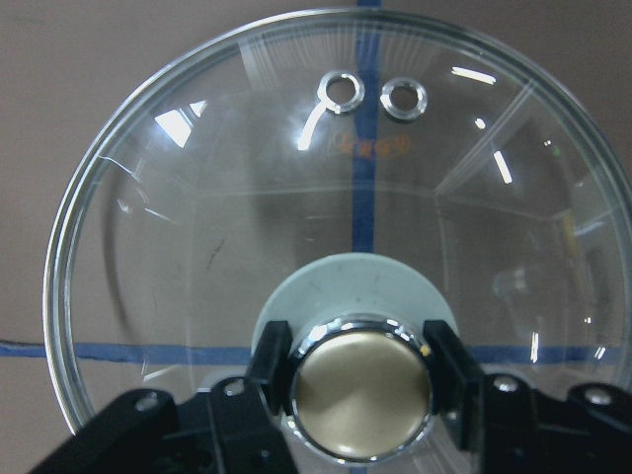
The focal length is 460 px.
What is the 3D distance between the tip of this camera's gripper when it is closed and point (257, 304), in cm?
7.7

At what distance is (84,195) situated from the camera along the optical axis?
0.18 meters

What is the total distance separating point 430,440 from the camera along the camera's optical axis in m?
0.23

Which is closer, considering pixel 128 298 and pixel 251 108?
pixel 251 108

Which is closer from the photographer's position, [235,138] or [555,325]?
[235,138]

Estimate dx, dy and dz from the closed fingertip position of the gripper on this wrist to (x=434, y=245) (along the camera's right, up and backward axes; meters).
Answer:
(0.039, 0.034, -0.053)

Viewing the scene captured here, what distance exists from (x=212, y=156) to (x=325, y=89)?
0.188 feet

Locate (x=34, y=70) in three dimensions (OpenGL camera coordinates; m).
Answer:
(-0.125, 0.071, -0.198)

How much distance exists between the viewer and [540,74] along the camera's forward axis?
0.18 metres

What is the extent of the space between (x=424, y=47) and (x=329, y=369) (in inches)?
4.87

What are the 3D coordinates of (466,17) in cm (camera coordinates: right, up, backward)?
(5.9, 9.0, -19.1)

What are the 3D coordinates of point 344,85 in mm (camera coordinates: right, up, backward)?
(8, 58, -179)

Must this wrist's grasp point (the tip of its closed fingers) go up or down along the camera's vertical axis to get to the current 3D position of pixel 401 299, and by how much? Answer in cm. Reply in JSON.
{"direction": "up", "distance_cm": 1.9}

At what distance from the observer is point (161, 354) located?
0.23 metres

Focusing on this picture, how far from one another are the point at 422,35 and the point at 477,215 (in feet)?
0.26

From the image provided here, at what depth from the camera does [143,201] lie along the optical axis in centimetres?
20.9

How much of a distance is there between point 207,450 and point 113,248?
144 mm

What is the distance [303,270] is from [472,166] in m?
0.09

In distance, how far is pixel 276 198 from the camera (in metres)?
0.21

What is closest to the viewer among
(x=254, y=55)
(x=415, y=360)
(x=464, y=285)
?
(x=415, y=360)

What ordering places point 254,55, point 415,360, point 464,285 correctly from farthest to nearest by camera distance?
1. point 464,285
2. point 254,55
3. point 415,360

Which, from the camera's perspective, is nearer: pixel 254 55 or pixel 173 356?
pixel 254 55

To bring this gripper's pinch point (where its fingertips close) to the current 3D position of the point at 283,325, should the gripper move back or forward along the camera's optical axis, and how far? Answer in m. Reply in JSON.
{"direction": "back", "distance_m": 0.020}

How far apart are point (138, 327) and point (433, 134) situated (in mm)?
165

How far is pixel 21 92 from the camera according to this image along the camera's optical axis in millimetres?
200

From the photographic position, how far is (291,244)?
214 millimetres

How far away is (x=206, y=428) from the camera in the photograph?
10.1 centimetres
